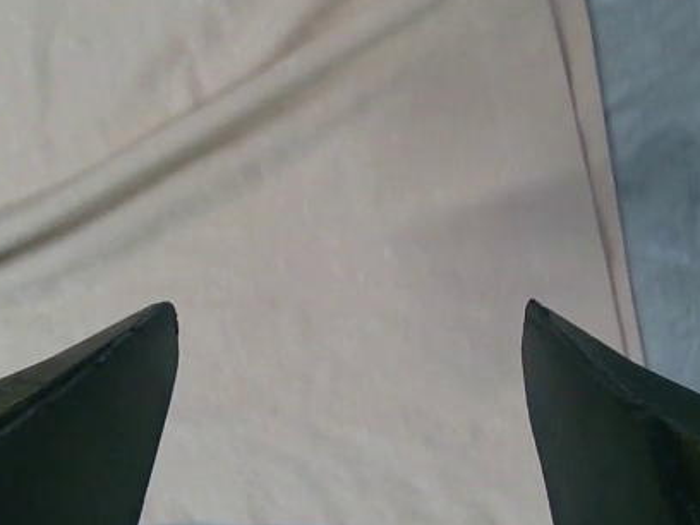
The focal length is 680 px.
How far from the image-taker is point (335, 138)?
217 mm

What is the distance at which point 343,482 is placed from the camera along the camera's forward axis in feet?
0.852

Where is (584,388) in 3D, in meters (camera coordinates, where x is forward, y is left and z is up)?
(0.103, -0.036, -0.019)

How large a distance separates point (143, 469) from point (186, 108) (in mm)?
140

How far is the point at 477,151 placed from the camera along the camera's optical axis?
20.3cm

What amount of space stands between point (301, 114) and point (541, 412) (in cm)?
12.9

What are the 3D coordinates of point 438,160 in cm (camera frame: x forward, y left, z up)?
(20.8, -2.7, 3.2)

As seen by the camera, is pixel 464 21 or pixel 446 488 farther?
pixel 446 488

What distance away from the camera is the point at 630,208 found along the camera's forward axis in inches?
7.63

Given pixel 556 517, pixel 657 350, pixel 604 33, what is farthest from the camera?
pixel 657 350

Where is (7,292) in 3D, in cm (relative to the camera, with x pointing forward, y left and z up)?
(28.8, 14.4, -1.2)

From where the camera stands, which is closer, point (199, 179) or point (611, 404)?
point (611, 404)

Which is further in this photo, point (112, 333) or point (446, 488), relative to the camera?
point (446, 488)

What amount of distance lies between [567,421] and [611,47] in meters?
0.116

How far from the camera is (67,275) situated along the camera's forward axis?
10.79 inches

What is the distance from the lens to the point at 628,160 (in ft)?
0.622

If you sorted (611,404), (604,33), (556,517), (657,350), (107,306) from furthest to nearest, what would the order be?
(107,306) > (657,350) > (604,33) > (556,517) > (611,404)

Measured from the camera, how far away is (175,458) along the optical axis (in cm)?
28.5

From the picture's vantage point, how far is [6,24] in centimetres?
24.7

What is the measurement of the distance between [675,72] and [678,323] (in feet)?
0.241

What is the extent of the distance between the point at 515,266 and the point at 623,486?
0.415ft

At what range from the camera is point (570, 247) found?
0.664ft

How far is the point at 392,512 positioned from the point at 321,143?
14.0cm
